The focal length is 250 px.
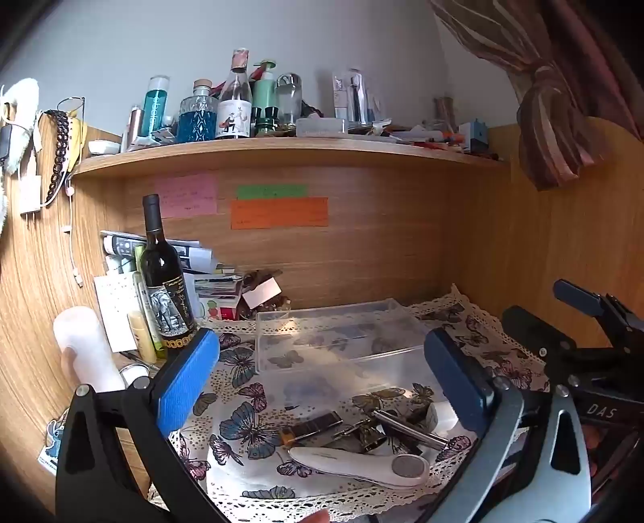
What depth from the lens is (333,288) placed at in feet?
1.874

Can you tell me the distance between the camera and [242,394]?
299 millimetres

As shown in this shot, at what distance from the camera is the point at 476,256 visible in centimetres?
47.6

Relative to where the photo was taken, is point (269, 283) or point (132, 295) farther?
point (269, 283)

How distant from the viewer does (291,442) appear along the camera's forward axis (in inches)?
8.92

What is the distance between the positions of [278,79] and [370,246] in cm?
40.6

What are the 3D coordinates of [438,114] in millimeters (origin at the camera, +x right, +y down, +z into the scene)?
(272, -339, 457)

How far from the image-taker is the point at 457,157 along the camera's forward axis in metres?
0.322

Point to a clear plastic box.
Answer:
(334, 338)

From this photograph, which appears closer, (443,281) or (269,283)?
(269,283)

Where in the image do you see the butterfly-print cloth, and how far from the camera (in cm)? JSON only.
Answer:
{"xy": [242, 398], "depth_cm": 29.1}

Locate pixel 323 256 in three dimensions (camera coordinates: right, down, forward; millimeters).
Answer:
(1, -9, 548)

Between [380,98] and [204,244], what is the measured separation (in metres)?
0.500

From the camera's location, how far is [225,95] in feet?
0.904

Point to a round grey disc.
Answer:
[408,466]

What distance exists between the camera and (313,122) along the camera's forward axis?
258 millimetres

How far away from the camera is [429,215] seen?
1.878 feet

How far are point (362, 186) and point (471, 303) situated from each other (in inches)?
14.17

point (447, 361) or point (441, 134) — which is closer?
point (447, 361)

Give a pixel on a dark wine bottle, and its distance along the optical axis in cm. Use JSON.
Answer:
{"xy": [163, 278], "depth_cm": 30.5}

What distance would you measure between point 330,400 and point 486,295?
392 mm
